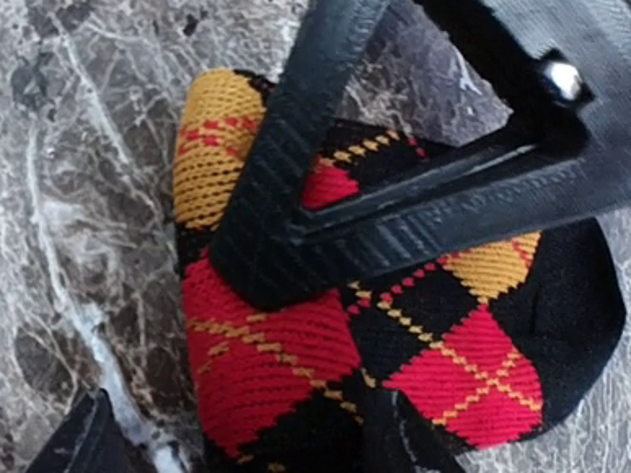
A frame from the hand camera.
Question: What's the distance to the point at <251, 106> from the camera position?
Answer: From the lens, the point at <251, 106> is about 10.5 centimeters away.

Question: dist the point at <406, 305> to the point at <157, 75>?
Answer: The distance from the point at <406, 305> to the point at <157, 75> is 7.5 centimeters.

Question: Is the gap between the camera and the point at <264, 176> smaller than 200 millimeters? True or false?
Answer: true

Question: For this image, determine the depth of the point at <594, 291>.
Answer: The estimated depth of the point at <594, 291> from the camera is 15.0 centimeters.

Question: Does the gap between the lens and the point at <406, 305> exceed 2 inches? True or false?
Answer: true

